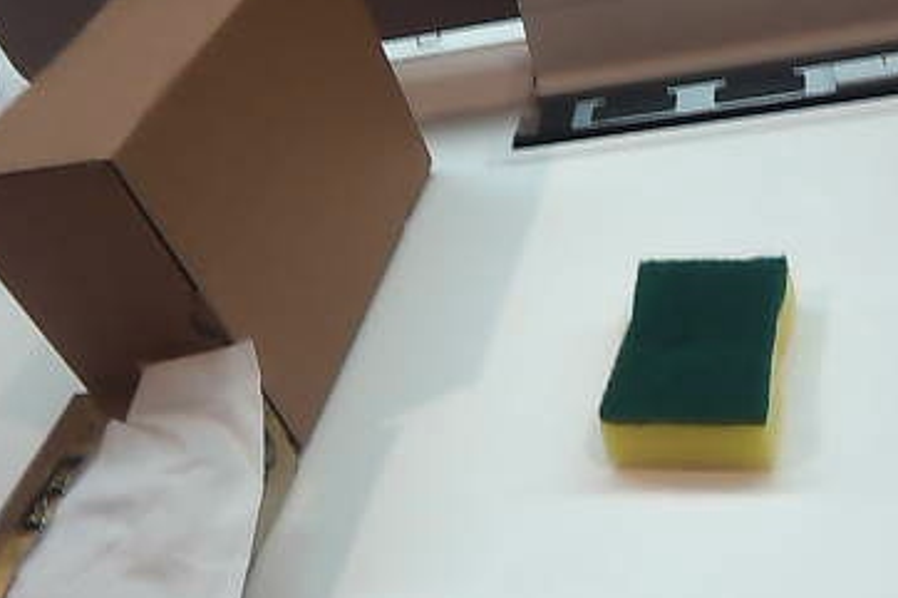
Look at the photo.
Question: To reach the box @ column 202, row 182 in this image, which way should the sponge go vertically?
Answer: up

Question: In the photo, does the sponge lie right or left of the box @ column 202, row 182?
Answer: right

Question: Based on the image, is the sponge more than 0.086 m across?
Answer: no

